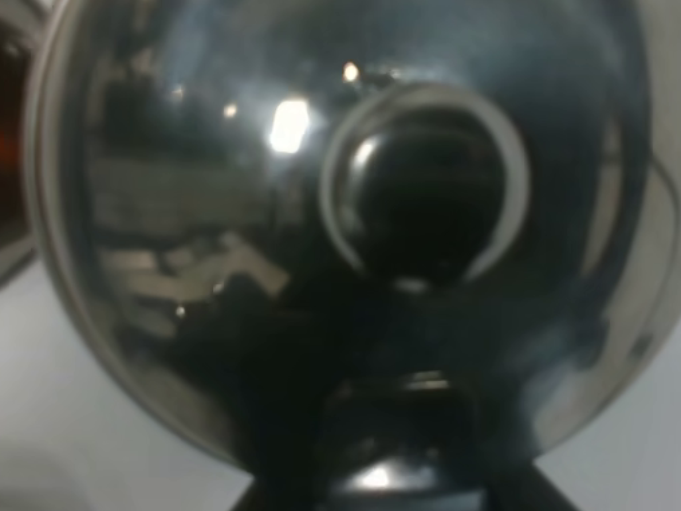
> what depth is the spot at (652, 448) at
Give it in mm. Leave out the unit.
332
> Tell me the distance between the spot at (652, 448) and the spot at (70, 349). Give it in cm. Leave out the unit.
22.9
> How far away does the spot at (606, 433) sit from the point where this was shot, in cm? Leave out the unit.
32.3
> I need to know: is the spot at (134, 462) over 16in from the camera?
No
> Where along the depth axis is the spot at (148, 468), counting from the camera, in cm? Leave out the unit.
27.2
